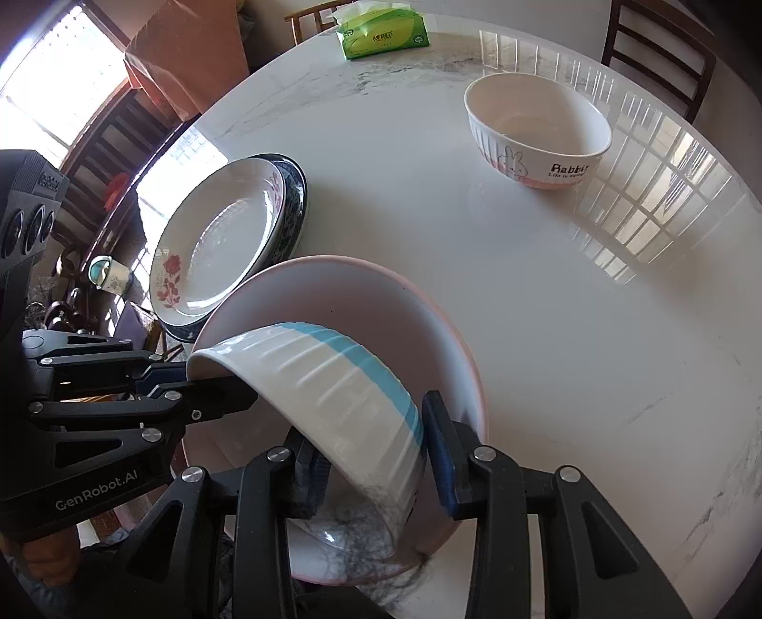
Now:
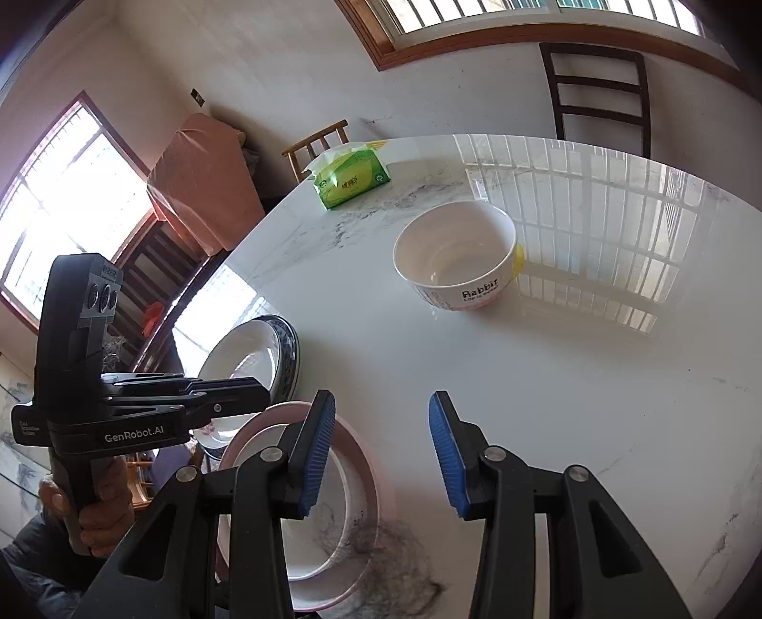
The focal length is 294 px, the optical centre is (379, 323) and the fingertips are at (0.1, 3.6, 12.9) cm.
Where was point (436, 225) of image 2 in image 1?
[508, 90]
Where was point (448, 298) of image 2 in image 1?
[531, 165]
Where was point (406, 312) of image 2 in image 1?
[450, 172]
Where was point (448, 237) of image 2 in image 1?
[518, 107]
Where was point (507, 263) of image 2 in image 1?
[600, 155]
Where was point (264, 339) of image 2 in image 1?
[261, 181]
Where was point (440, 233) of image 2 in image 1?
[510, 100]
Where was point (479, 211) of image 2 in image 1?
[562, 94]
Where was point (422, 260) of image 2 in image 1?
[486, 119]
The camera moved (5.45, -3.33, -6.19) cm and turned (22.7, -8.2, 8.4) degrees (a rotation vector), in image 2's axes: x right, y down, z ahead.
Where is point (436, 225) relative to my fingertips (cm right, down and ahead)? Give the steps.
Match in image 1: (508, 90)
Lens distortion: too large to triangulate
Estimated depth: about 27.9 cm
Right of the camera: about 5.7 cm
Down from the camera: about -9.8 cm
Offset = (right, down, depth) - fingertips = (5.7, -9.8, 27.9) - (0.1, 3.6, 12.9) = (5.6, -13.4, 15.0) cm
Between the fingers? no
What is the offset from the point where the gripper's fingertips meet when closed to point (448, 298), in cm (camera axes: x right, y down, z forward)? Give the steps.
Match in image 1: (531, 165)
Lens distortion: too large to triangulate
Estimated depth: about 22.6 cm
Right of the camera = (x - centre x) * depth / focal length = (448 - 379) * 22.6 / 294 = 5.3 cm
Down from the camera = (y - centre y) * depth / focal length = (298 - 323) * 22.6 / 294 = -1.9 cm
Offset = (right, down, depth) - fingertips = (5.3, -1.9, 22.6) - (0.1, 3.6, 12.9) = (5.2, -5.5, 9.7) cm
Between the fingers? no
